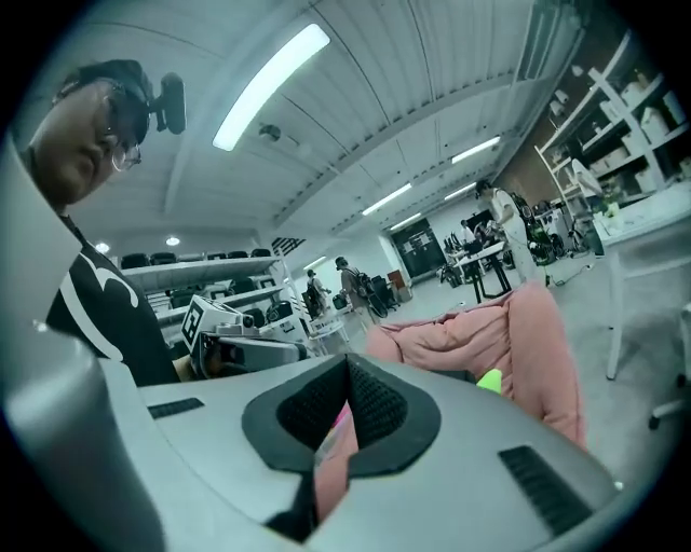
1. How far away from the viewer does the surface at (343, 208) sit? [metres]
3.84
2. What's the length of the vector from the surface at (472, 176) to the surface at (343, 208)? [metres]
4.38
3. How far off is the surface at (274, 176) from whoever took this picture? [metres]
2.07
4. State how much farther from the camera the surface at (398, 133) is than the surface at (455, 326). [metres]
1.36
